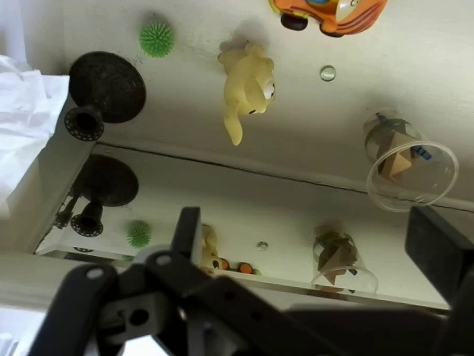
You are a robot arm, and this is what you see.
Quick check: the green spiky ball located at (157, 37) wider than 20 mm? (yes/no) Yes.
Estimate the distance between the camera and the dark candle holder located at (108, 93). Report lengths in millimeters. 476
